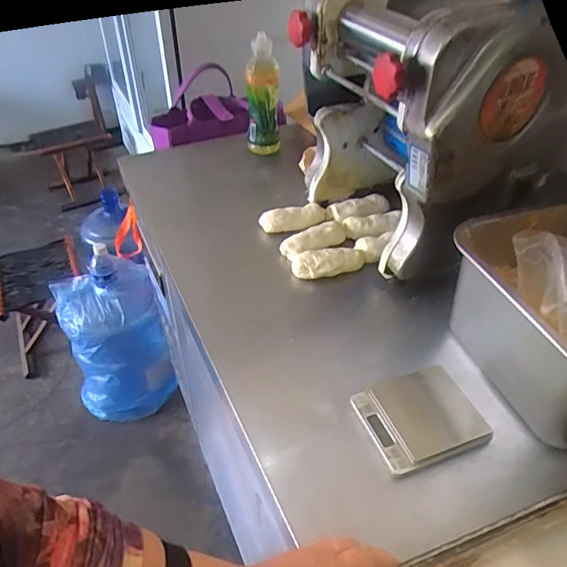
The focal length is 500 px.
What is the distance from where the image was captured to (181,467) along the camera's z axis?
133.9cm

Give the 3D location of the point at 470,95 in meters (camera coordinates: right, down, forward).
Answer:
(0.201, -0.202, 0.533)

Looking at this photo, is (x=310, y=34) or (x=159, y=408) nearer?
(x=310, y=34)

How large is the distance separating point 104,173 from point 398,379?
7.850 ft

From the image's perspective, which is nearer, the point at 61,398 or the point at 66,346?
the point at 61,398

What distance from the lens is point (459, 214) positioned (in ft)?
2.21

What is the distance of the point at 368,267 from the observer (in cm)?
76.9

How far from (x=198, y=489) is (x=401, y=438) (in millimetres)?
897

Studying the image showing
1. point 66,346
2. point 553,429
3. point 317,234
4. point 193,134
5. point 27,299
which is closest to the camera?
point 553,429

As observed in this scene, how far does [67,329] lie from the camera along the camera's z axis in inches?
49.08

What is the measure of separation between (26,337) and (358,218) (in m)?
1.27

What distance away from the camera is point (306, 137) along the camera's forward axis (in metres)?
1.09

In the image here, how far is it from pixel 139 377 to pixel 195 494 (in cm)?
34.1

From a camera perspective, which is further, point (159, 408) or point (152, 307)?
point (159, 408)

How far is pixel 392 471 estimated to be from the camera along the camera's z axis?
20.22 inches

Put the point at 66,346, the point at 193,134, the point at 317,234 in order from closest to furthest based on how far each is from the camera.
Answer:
the point at 317,234 → the point at 193,134 → the point at 66,346

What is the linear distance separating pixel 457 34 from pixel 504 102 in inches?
4.14

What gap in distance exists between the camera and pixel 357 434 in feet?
1.84

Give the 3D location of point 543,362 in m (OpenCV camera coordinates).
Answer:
(0.273, 0.082, 0.520)

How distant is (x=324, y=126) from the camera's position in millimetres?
803

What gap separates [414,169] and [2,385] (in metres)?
1.44

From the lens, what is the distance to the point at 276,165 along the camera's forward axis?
1019 millimetres

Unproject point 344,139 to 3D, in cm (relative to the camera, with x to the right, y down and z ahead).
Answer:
(10.1, -24.0, 82.4)
